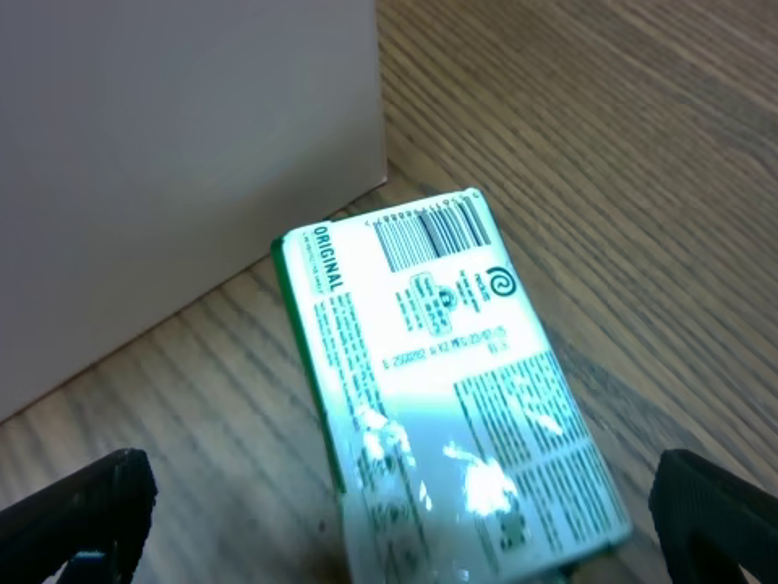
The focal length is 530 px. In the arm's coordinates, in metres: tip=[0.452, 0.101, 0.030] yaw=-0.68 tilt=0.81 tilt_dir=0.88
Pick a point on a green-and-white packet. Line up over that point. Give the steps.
Green-and-white packet: pixel (441, 391)
Spot straight below the gripper: (394, 484)
Gap right in the image ~ 0.010 m
Gap up in the image ~ 0.018 m
Image right, in the arm's axes = (cos(yaw), sin(yaw)) = (cos(-0.68), sin(-0.68)) = (0.778, -0.629)
Image up, in the arm's axes = (-sin(yaw), cos(yaw)) = (0.629, 0.778)
Move = gap right * image right + gap up * image up = 0.010 * (0.778, -0.629) + 0.018 * (0.629, 0.778) = (0.019, 0.008) m
Target = tip + move = (0.452, 0.101) + (0.019, 0.008) = (0.471, 0.109) m
Distance to move = sqrt(0.019**2 + 0.008**2) = 0.021 m
Already lined up (within 0.02 m)? 0.021 >= 0.02, so no
